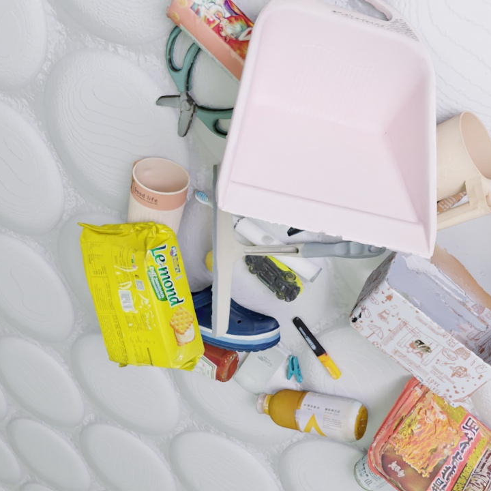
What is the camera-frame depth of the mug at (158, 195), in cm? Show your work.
Opposite edges: (164, 158), (149, 221)
Real span parallel to the image plane ~ 9.8 cm
Apparent span = sqrt((164 - 149)**2 + (221 - 158)**2) = 65 px
Focal length ~ 630 px
Distance from the camera = focal length * real span / apparent span = 630 * 9.8 / 65 = 95.0 cm
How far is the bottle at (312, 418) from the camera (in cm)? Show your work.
Opposite edges: (257, 402), (367, 424)
Real span parallel to the image plane ~ 18.8 cm
Apparent span = sqrt((367 - 257)**2 + (424 - 402)**2) = 112 px
Distance from the camera = focal length * real span / apparent span = 630 * 18.8 / 112 = 105.8 cm
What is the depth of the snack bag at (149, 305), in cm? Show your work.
Opposite edges: (124, 223), (159, 367)
Real span parallel to the image plane ~ 22.2 cm
Apparent span = sqrt((159 - 124)**2 + (367 - 223)**2) = 148 px
Distance from the camera = focal length * real span / apparent span = 630 * 22.2 / 148 = 94.5 cm
